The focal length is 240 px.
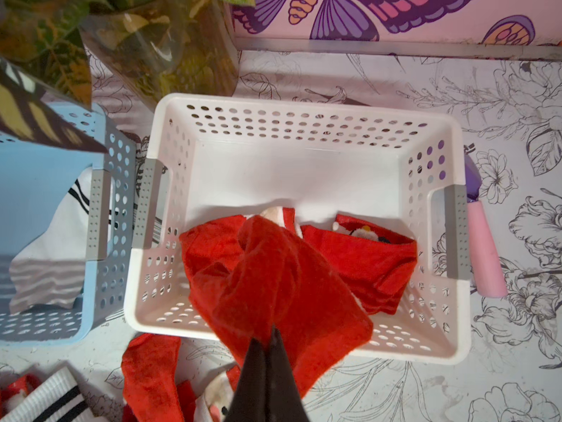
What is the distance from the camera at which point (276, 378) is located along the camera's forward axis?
0.069 meters

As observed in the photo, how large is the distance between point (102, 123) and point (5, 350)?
28.5 centimetres

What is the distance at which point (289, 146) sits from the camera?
0.308 meters

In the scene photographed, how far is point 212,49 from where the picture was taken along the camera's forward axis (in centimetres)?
23.5

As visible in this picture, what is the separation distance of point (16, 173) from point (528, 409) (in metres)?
0.666

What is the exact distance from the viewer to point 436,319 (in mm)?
237

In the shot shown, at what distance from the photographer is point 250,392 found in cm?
6.5

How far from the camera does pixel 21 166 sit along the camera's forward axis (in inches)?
11.42

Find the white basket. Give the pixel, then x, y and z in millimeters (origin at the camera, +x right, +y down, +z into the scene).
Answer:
[298,108], at (16, -94, 236)

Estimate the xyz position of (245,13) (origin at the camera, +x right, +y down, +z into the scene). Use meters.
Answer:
(-0.050, -0.251, 0.320)

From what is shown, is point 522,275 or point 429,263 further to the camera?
point 522,275

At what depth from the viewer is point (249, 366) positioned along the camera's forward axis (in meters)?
0.074

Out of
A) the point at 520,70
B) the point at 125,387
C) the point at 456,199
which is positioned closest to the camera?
the point at 456,199

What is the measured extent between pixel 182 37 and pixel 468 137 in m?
0.356

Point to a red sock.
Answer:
[273, 278]

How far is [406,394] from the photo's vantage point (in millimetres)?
285

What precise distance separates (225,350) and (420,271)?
0.759 ft

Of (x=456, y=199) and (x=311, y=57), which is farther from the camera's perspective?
(x=311, y=57)

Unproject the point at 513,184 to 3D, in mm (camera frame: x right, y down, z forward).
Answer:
(291, -31, 323)
